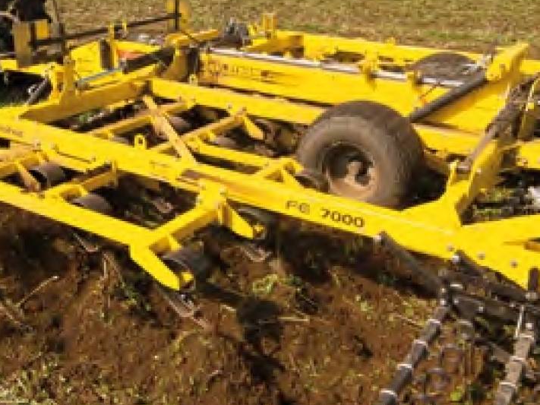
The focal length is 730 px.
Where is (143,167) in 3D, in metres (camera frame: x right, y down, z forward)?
(-0.70, -0.19, 4.04)

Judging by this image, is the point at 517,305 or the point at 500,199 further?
the point at 500,199

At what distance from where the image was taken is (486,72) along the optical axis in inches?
169

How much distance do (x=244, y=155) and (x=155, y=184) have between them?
722mm

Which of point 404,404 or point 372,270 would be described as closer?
point 404,404

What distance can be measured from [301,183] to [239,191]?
495 mm

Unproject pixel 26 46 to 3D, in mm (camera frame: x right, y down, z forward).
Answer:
(-1601, -1025, 4802)

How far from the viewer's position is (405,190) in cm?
401

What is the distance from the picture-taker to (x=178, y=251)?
342cm

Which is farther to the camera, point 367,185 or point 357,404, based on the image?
point 367,185

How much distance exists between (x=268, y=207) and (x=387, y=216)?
63 cm

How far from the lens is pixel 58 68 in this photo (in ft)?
15.8

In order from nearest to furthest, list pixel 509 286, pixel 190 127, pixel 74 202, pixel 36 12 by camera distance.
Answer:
pixel 509 286, pixel 74 202, pixel 190 127, pixel 36 12

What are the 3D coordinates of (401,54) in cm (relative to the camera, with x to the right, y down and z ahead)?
(108, -121, 599)

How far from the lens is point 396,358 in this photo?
385cm

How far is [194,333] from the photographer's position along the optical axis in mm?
3841

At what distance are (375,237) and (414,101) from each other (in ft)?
5.54

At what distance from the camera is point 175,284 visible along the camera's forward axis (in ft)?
10.9

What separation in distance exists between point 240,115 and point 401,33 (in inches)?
353

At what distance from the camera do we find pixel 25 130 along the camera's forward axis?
176 inches

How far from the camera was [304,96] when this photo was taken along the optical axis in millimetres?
5218

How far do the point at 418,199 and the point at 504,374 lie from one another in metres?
2.00

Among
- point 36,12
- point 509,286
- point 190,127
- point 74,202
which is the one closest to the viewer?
point 509,286
